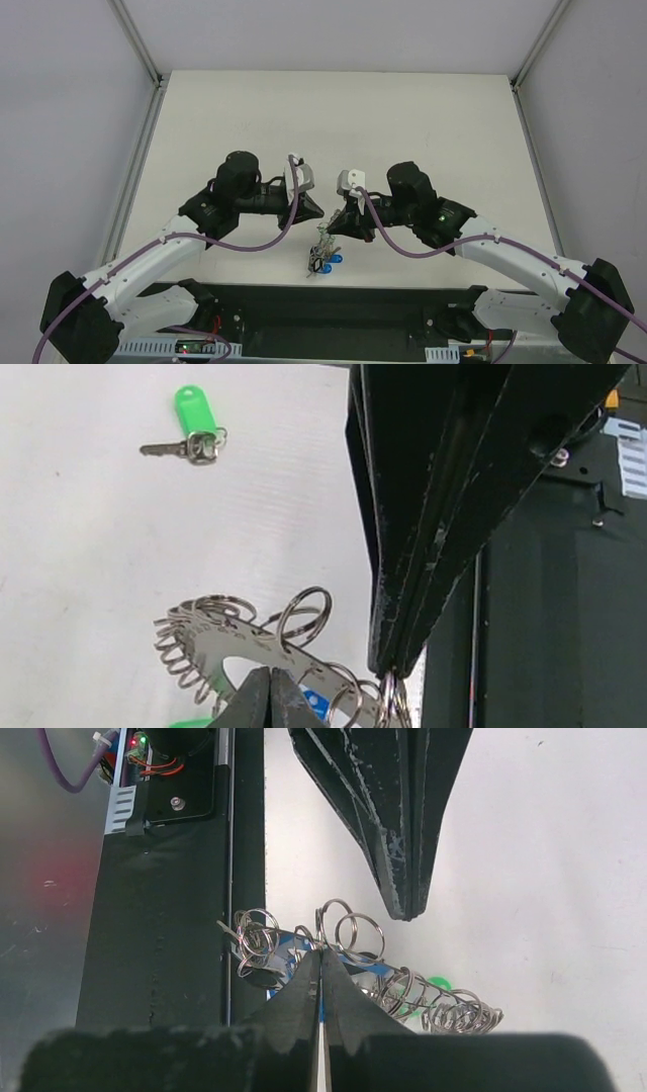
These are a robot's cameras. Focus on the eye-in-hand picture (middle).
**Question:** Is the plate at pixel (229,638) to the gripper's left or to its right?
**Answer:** left

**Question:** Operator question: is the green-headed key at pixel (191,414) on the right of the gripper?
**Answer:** no

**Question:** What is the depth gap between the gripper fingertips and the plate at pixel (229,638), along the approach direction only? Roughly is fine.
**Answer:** roughly 4 cm

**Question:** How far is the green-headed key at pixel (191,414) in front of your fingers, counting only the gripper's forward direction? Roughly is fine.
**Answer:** roughly 28 cm

